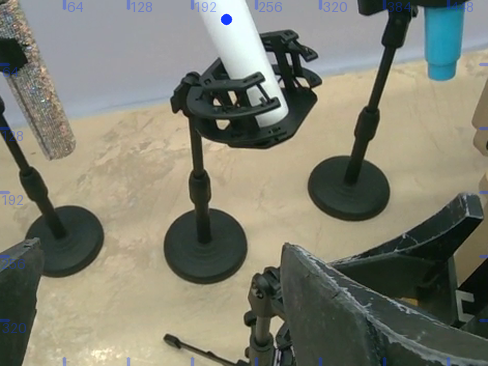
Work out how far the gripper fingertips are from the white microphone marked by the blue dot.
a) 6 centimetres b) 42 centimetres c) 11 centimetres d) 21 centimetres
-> d
